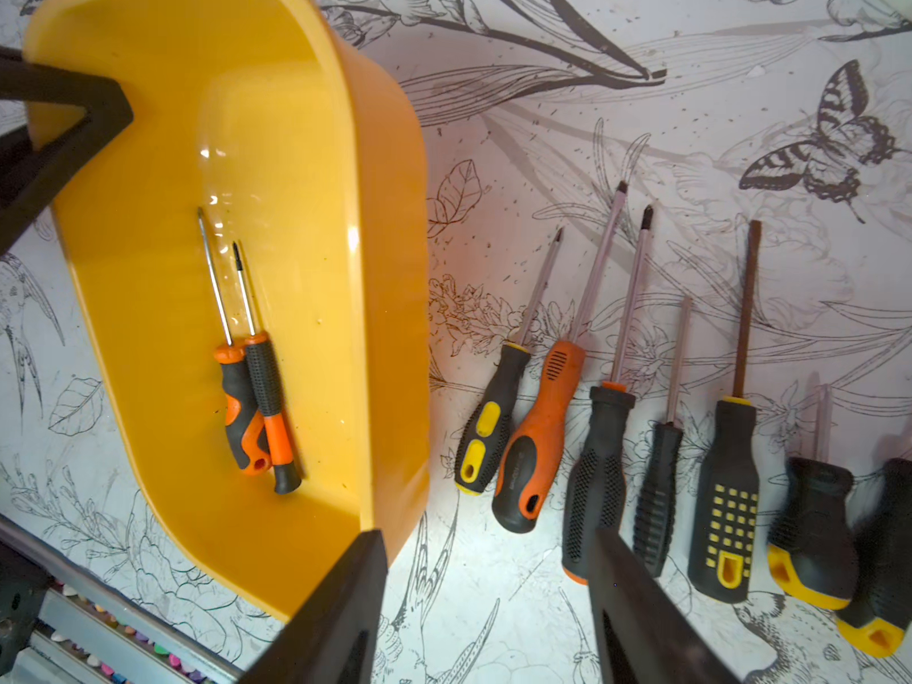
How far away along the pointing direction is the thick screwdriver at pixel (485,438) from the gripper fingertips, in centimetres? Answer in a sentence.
I'd say 10.6cm.
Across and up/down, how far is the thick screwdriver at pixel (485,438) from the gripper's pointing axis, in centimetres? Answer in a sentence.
It's 0.2cm left and 5.6cm down.
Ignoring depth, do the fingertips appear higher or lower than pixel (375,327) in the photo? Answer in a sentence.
In the photo, the fingertips appear lower than pixel (375,327).
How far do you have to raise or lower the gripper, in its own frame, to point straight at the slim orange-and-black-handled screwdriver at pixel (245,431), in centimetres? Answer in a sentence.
Move the gripper 6.3cm down.
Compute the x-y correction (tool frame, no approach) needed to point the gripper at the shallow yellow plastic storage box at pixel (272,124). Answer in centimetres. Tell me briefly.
10.3cm left and 9.0cm up, then it's aligned.
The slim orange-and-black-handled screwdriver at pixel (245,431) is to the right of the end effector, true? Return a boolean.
false
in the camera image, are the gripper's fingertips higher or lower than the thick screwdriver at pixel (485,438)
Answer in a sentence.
The gripper's fingertips are lower in the camera image.
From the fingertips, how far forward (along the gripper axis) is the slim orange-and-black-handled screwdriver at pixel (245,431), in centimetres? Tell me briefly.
11.9cm ahead.
